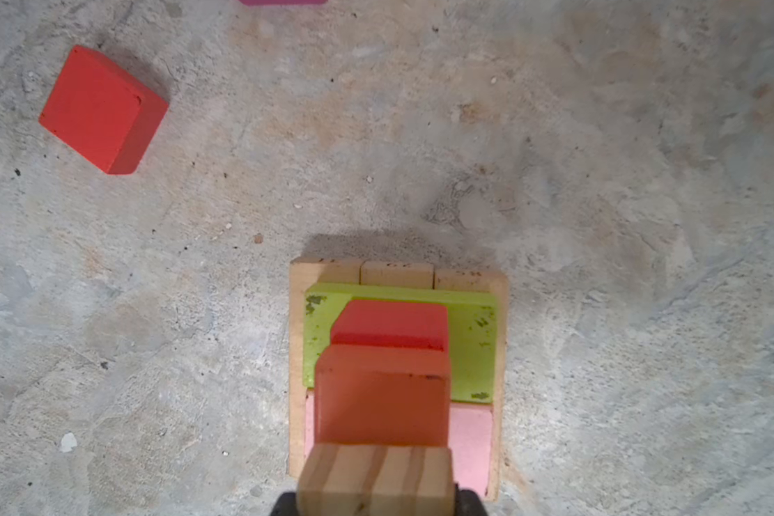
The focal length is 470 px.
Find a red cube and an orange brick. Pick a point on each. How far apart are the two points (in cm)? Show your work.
Red cube: pixel (105, 113), depth ≈ 16.0 cm
Orange brick: pixel (384, 388), depth ≈ 10.1 cm
Offset in the image plane ≈ 11.9 cm
Depth offset = 16.0 - 10.1 = 5.9 cm
Distance = √(offset in the image plane² + depth offset²) = √(11.9² + 5.9²) = 13.3 cm
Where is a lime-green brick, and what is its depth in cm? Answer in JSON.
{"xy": [471, 308], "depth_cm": 14.2}
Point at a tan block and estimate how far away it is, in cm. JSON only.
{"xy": [374, 493], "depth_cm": 8.6}
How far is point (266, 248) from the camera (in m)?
0.176
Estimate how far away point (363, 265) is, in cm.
16.1
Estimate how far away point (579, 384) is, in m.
0.171
